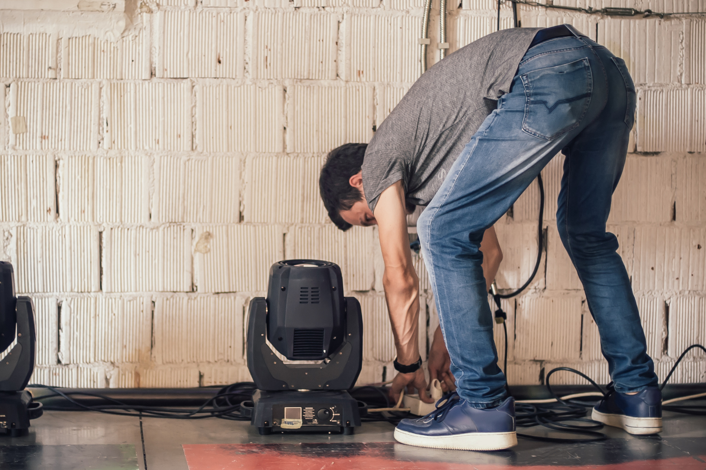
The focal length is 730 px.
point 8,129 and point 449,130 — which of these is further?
point 8,129

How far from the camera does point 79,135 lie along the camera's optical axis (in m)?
2.64

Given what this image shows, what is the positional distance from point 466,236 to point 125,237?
1336mm

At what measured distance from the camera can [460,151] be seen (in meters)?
2.23

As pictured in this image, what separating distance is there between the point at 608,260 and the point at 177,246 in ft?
4.89

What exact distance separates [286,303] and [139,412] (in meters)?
0.73

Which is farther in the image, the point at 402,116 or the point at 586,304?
the point at 586,304

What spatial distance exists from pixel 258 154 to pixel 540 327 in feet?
4.19

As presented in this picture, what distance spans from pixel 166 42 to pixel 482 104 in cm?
124

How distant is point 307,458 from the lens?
1.98m

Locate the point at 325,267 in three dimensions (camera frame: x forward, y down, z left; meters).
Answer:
(2.28, 0.10, 0.09)

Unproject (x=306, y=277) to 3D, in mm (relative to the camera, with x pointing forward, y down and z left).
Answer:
(2256, 131, 146)

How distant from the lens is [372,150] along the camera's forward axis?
2.25 meters

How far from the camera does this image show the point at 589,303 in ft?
7.53

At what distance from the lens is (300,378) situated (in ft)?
7.45

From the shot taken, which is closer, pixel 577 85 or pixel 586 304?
pixel 577 85

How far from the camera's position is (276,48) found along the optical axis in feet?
8.96

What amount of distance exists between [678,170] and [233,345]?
1855mm

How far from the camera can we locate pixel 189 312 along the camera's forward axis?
2.71 meters

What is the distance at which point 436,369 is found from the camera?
2.63m

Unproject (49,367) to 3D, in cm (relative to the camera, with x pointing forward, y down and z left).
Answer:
(263, 49, 112)
